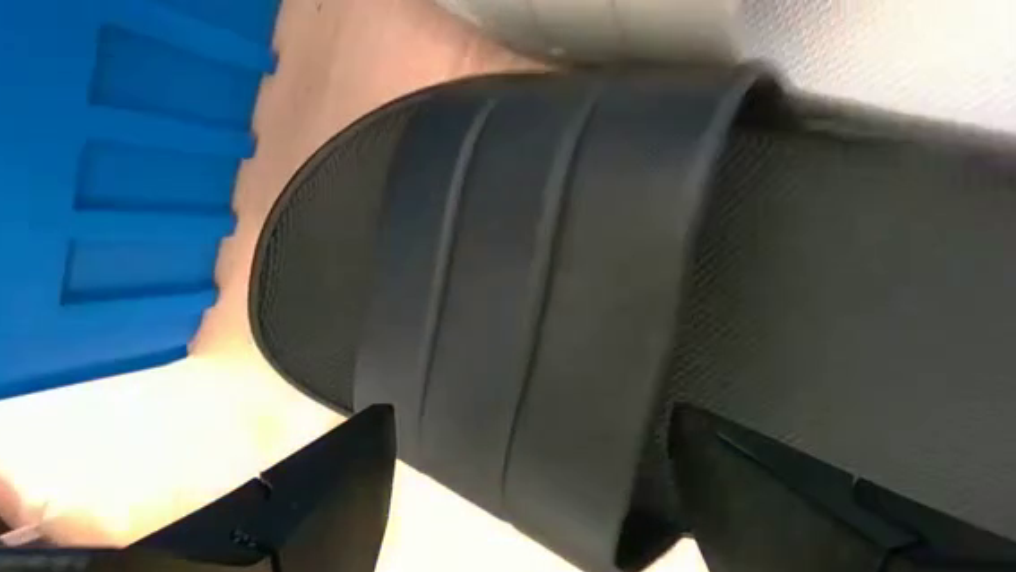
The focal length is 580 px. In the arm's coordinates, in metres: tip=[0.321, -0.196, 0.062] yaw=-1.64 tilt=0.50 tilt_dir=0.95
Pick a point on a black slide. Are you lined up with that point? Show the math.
Black slide: at (588, 257)
Where the gripper would land: (589, 379)
Gap right in the picture ~ 0.008 m
Gap up in the picture ~ 0.034 m
Picture right, in the arm's axes = (cos(yaw), sin(yaw)) = (cos(-1.64), sin(-1.64)) = (-0.069, -0.998)
Picture up, in the arm's axes = (-sin(yaw), cos(yaw)) = (0.998, -0.069)
Move = gap right * picture right + gap up * picture up = 0.008 * (-0.069, -0.998) + 0.034 * (0.998, -0.069) = (0.033, -0.010) m
Goal = tip + move = (0.321, -0.196) + (0.033, -0.010) = (0.354, -0.206) m
Distance to move = sqrt(0.033**2 + (-0.010)**2) = 0.034 m
Lined up (within 0.02 m)? 0.034 >= 0.02, so no
